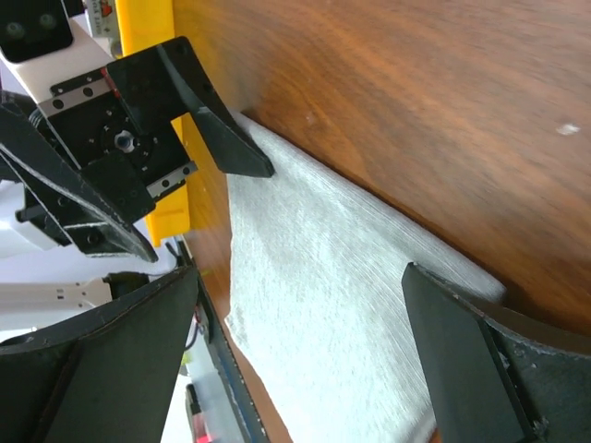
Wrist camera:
> Please check if the fingers are aligned to the cloth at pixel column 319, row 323 within 5 cm. Reply YES or NO.
NO
> How much more forward travel do the fingers need to be level with the cloth in cm? Digits only.
2.2
